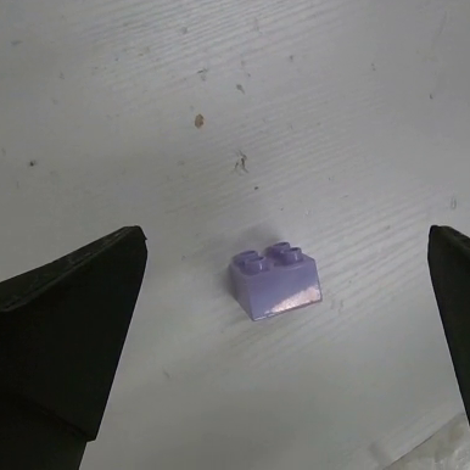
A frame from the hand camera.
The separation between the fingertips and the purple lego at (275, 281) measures 5.4 centimeters.
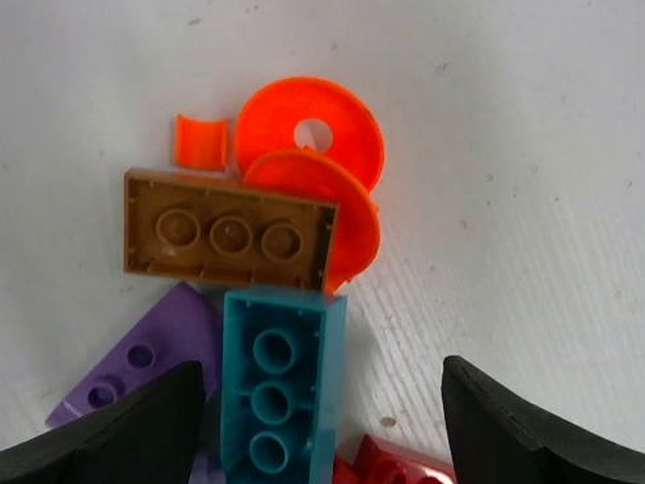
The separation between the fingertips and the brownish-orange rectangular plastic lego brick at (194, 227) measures 5.9 centimeters.
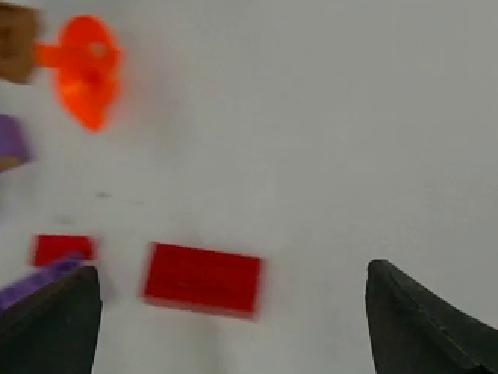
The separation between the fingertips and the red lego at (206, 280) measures 17.6 centimeters.
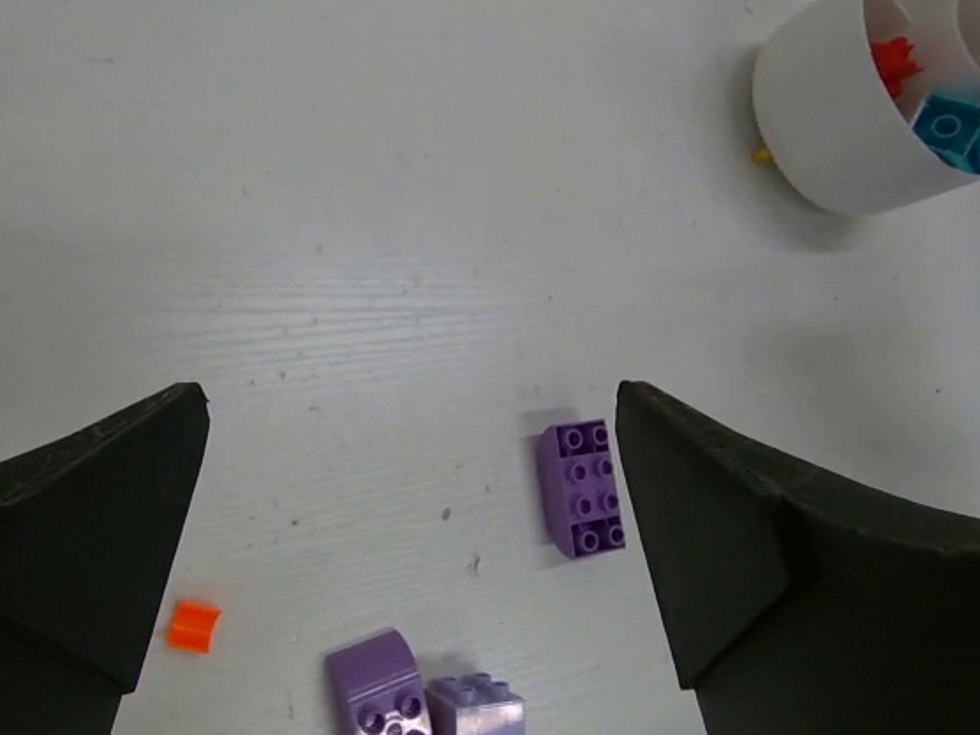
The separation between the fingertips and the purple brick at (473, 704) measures 18.5 centimeters.
